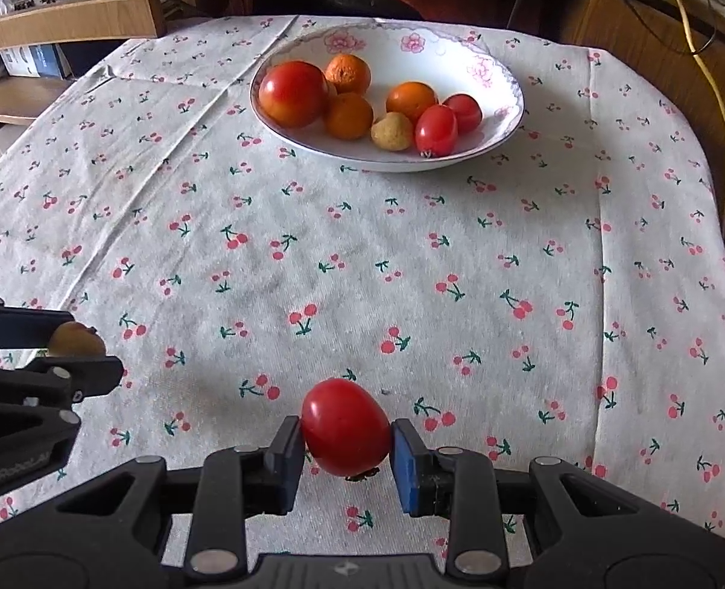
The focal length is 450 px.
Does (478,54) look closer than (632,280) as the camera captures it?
No

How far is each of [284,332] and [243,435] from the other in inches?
2.15

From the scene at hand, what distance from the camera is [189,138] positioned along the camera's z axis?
297 mm

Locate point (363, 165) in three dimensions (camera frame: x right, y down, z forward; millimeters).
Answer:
(1, -70, 237)

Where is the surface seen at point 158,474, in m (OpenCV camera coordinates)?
(-0.041, 0.036, 0.078)

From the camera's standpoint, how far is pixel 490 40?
34.9 centimetres

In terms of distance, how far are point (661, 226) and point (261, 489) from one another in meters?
0.30

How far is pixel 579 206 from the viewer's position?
0.27 meters

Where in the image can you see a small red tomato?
(345, 426)

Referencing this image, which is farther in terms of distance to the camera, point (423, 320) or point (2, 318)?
point (423, 320)

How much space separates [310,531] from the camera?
169 mm

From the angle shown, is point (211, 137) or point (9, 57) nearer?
point (211, 137)

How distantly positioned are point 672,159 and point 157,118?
0.42 meters

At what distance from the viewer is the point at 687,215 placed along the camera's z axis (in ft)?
0.87

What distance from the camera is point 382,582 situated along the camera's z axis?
0.168 feet

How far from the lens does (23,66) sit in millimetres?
613

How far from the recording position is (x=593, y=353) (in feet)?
0.69

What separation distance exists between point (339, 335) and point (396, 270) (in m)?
0.05
